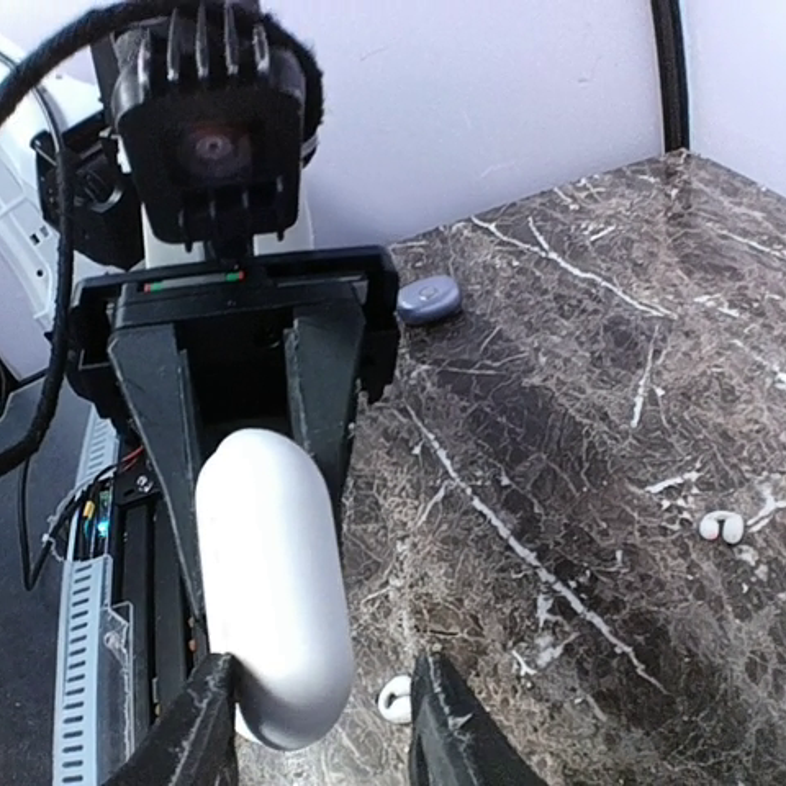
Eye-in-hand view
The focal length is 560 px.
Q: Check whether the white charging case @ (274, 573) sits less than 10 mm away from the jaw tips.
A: no
